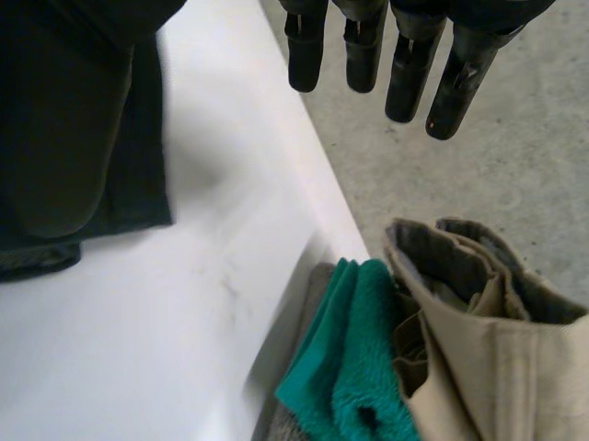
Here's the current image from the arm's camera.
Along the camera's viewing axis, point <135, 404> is 6 inches out.
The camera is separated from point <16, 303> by 5 inches.
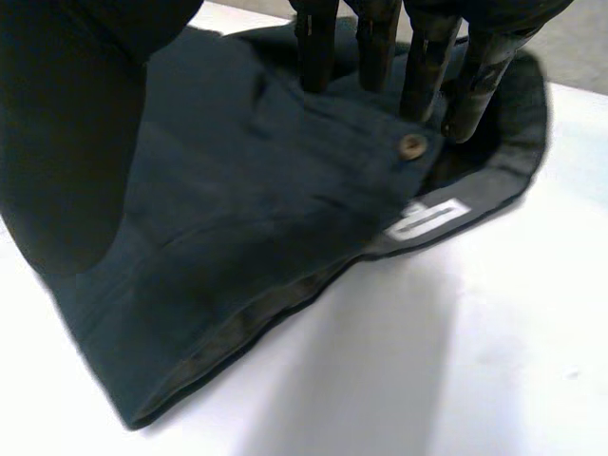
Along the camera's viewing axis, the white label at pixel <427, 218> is 10 inches out.
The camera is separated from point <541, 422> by 7 inches.
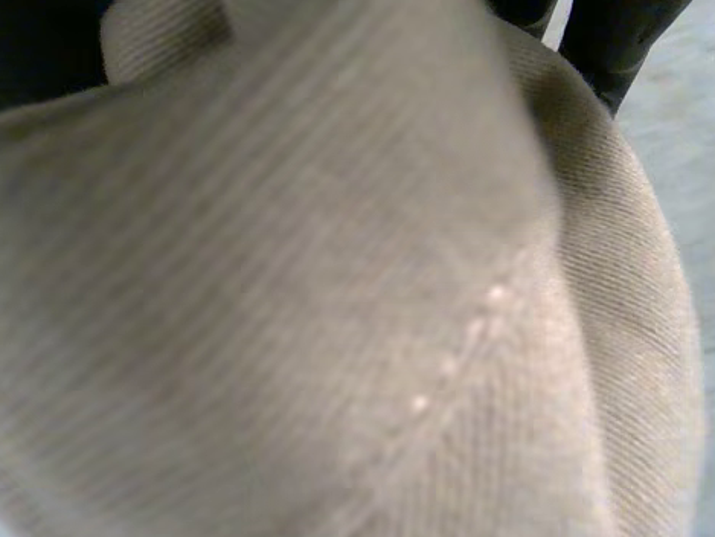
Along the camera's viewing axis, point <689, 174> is 19 inches out.
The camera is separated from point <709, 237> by 19 inches.
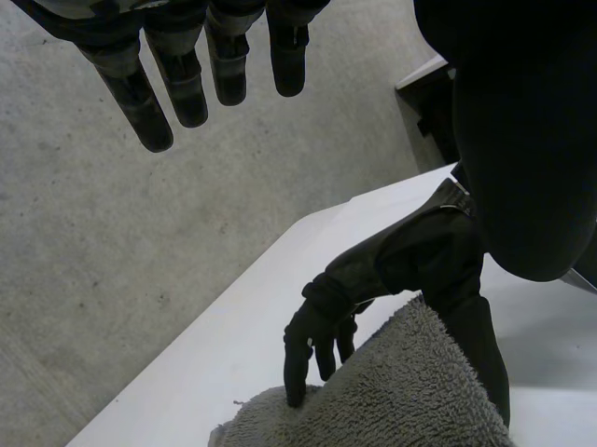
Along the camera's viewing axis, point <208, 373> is 19 inches out.
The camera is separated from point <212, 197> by 32 inches.
